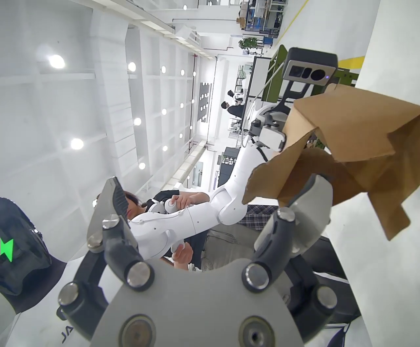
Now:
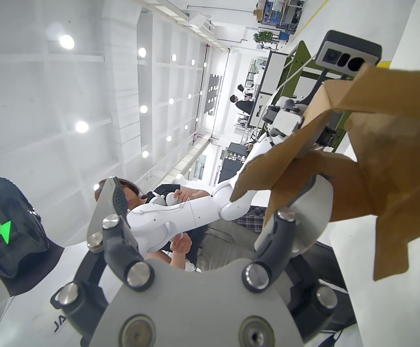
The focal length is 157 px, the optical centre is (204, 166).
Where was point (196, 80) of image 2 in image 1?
[186, 89]
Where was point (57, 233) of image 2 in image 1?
[60, 252]
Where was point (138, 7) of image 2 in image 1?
[125, 23]
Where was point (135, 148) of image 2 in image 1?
[131, 160]
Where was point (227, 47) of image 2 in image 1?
[214, 55]
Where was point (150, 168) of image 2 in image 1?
[148, 179]
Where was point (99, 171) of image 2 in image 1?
[97, 186]
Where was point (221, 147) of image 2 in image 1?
[217, 152]
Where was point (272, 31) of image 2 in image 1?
[256, 36]
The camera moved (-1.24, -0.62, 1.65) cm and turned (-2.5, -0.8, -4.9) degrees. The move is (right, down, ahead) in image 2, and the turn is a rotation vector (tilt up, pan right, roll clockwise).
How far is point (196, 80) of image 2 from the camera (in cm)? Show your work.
Same point in image 1: (186, 89)
Lens distortion: small
Without the rotation = (186, 89) rotated by (2.5, 0.8, 4.9) degrees = (195, 79)
Parallax in x = 195 − 196 = -1 px, too small to triangulate
Depth by eye ≈ 620.8 cm
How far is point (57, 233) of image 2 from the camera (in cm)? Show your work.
Same point in image 1: (60, 252)
Lens distortion: too large to triangulate
Depth by eye ≈ 373.8 cm
